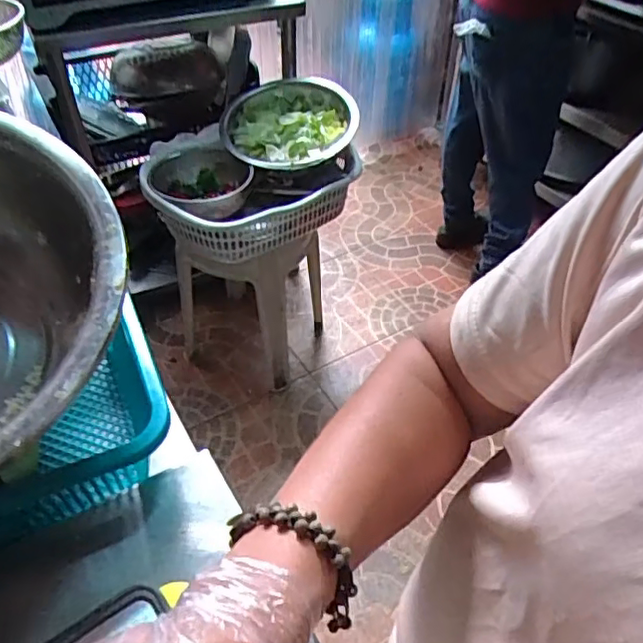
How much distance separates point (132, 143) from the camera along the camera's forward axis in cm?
154.3

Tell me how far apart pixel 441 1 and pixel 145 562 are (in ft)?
7.812

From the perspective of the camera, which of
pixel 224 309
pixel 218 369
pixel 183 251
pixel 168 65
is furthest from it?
pixel 224 309

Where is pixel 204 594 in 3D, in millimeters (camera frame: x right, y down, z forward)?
(-43, 100, 220)

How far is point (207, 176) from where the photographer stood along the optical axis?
126.6 cm

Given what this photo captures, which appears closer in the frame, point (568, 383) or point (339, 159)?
point (568, 383)

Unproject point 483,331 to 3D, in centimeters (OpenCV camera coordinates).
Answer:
(8.2, 0.5, 30.4)

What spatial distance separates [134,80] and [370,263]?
864 mm

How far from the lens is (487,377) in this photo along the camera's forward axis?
308mm

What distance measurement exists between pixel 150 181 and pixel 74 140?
0.385 m

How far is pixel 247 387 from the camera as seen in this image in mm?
1602

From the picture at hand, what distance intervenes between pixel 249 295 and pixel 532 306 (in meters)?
1.583

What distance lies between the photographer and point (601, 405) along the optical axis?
208mm

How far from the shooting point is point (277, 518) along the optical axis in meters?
0.250

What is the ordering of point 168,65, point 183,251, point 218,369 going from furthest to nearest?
point 218,369, point 168,65, point 183,251

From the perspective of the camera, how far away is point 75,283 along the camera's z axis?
507 millimetres

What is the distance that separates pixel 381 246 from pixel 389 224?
0.133 metres

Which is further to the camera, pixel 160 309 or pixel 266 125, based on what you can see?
pixel 160 309

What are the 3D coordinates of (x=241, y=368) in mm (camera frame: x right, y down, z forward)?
(-218, 129, 1642)

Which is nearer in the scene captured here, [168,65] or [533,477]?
[533,477]

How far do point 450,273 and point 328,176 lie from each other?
2.410ft

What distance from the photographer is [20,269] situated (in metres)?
0.518

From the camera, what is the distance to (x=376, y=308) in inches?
71.05
